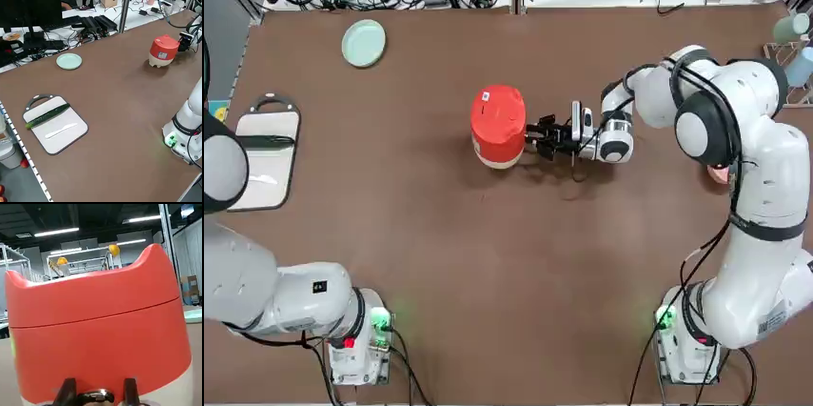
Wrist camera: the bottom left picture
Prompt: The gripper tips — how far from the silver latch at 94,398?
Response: 0.8 cm

